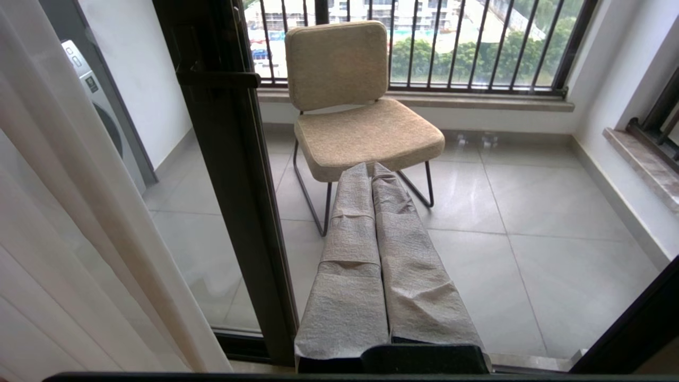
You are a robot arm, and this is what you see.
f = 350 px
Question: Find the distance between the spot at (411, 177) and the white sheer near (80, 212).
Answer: 171 cm

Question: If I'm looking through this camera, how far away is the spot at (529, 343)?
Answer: 127 cm

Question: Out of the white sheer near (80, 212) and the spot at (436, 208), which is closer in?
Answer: The white sheer near (80, 212)

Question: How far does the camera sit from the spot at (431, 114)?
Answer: 220 cm

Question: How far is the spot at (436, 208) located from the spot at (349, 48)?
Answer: 90 cm

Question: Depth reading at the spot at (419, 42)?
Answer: 205 cm

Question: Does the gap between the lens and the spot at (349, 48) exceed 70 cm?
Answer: Yes

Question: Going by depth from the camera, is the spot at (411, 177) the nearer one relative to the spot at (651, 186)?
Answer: No

